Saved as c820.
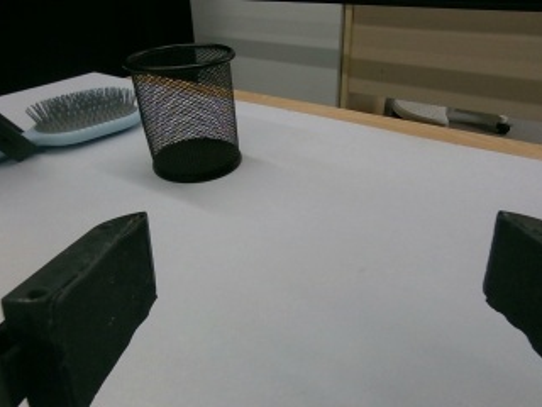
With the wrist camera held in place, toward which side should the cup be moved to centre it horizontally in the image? Right
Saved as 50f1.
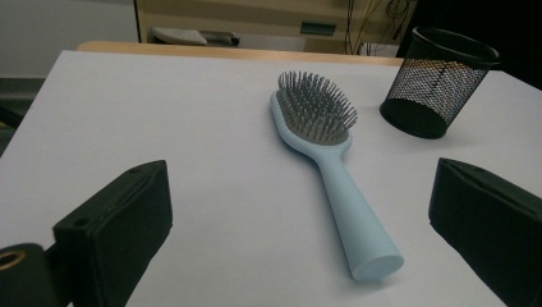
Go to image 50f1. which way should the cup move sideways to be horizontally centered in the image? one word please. Left
